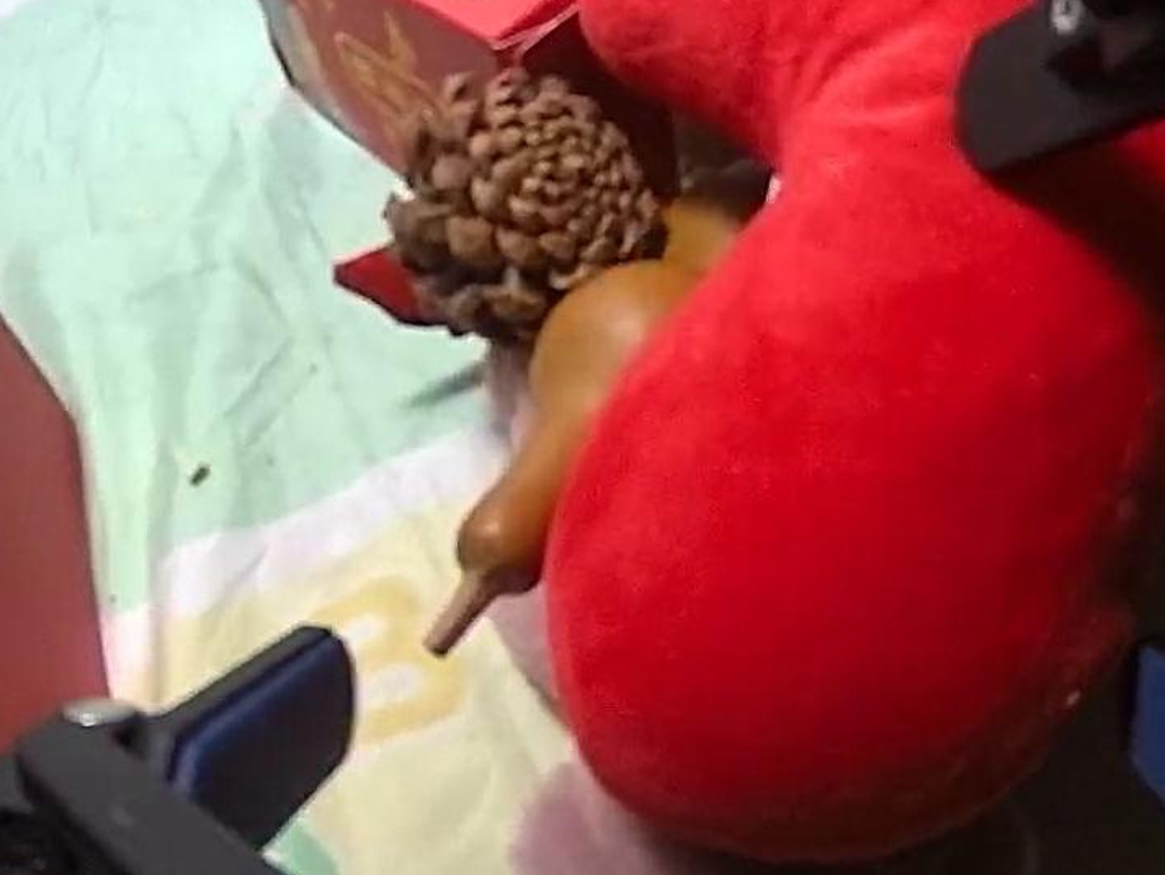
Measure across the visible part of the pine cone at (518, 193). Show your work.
Physical size ≈ 5.0 cm
Edges: (407, 276), (616, 121)
Apparent size = √((616 - 407)² + (276 - 121)²) = 260 px
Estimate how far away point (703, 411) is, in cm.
14.4
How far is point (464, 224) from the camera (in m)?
0.206
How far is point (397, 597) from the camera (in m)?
0.240
